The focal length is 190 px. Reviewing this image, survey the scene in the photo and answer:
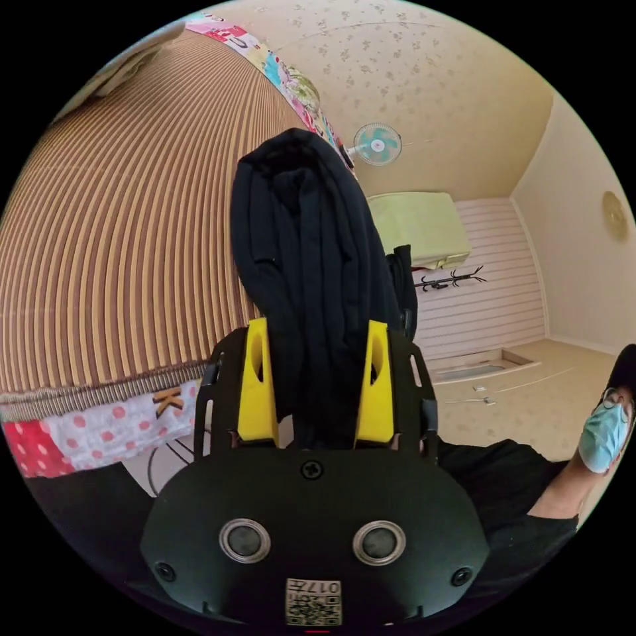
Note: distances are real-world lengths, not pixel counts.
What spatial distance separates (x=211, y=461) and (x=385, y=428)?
0.064 metres

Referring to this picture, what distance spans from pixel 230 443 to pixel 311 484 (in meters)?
0.034

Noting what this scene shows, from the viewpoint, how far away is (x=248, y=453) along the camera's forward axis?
49mm

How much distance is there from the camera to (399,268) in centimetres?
69.0

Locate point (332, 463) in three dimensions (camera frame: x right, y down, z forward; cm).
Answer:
(0.3, 4.2, 4.8)

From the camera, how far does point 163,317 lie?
0.133m

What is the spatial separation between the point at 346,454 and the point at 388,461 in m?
0.014

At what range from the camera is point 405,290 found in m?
0.703

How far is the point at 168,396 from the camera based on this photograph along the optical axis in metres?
0.135

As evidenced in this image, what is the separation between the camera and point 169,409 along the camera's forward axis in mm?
138

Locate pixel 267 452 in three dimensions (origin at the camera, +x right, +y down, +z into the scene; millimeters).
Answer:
(-17, 40, 50)

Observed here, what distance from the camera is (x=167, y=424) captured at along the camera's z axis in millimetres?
140

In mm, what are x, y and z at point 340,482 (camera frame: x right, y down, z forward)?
(5, 46, 43)

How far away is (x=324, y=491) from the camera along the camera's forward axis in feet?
0.134

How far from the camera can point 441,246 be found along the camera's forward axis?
6.404 ft
